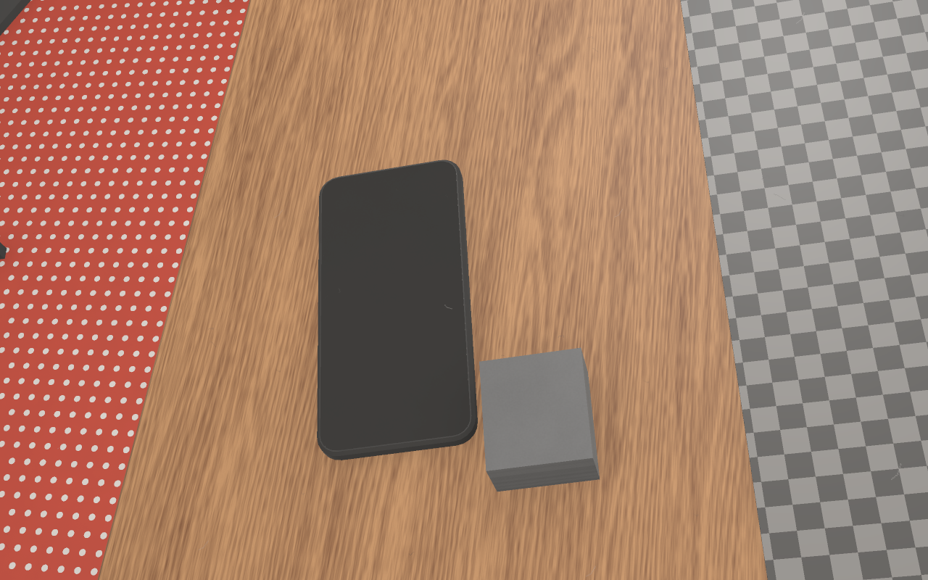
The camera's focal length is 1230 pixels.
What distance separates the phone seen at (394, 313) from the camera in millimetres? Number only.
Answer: 561
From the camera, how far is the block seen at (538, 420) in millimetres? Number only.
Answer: 503
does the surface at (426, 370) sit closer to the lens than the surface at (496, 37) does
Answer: yes
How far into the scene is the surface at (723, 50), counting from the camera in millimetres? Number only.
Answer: 601
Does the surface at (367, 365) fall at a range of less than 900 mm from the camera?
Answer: yes
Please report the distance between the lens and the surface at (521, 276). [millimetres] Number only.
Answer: 567
